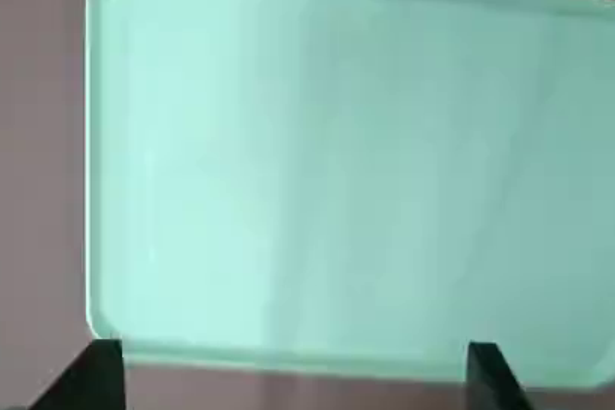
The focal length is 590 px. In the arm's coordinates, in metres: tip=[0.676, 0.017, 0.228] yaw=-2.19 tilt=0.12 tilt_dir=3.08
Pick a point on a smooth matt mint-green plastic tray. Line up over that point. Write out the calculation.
Smooth matt mint-green plastic tray: at (359, 174)
Where the gripper would land: (299, 158)
Gap right in the image ~ 0.039 m
Gap up in the image ~ -0.012 m
Image right, in the arm's axes = (cos(yaw), sin(yaw)) = (cos(-2.19), sin(-2.19)) = (-0.580, -0.814)
Image up, in the arm's axes = (-sin(yaw), cos(yaw)) = (0.814, -0.580)
Move = gap right * image right + gap up * image up = 0.039 * (-0.580, -0.814) + (-0.012) * (0.814, -0.580) = (-0.032, -0.025) m
Goal = tip + move = (0.676, 0.017) + (-0.032, -0.025) = (0.644, -0.008) m
Distance to move = sqrt((-0.032)**2 + (-0.025)**2) = 0.041 m
Lined up before moving (within 0.02 m)? 0.041 >= 0.02, so no
